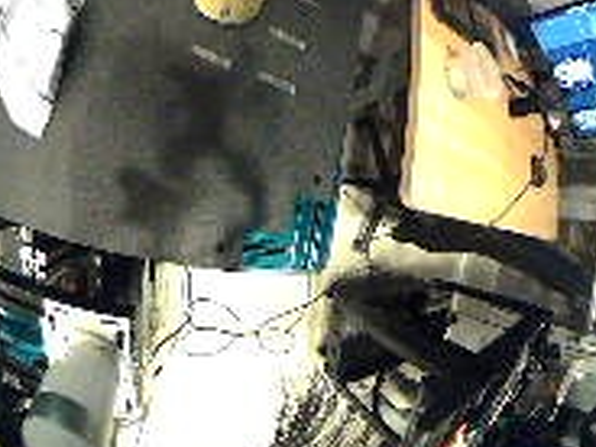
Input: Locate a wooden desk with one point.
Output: column 474, row 140
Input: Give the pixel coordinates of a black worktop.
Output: column 263, row 105
